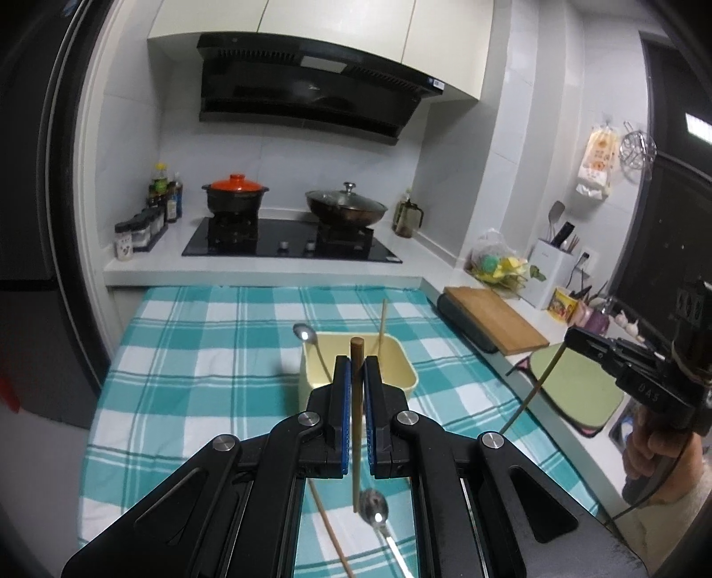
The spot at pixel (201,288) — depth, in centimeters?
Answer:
67.1 centimeters from the camera.
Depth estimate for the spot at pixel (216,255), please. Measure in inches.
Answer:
About 29.5 inches.
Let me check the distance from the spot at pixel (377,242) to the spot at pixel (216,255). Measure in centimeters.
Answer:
64.6 centimeters
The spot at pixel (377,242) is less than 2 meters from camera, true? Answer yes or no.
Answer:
Yes.
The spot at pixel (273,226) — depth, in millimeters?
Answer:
It's roughly 1062 millimeters from the lens.
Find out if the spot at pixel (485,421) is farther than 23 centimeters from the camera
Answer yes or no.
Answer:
Yes.
